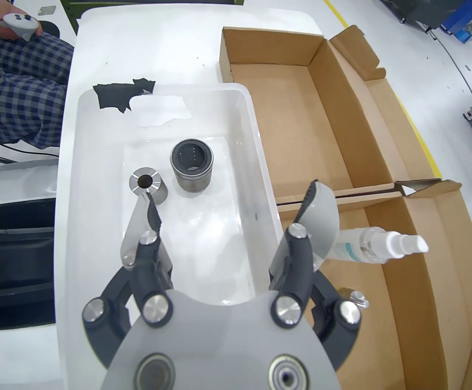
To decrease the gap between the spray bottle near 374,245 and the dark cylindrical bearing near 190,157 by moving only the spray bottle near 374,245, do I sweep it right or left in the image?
Left.
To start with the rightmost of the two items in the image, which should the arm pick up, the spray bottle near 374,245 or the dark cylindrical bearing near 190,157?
The spray bottle.
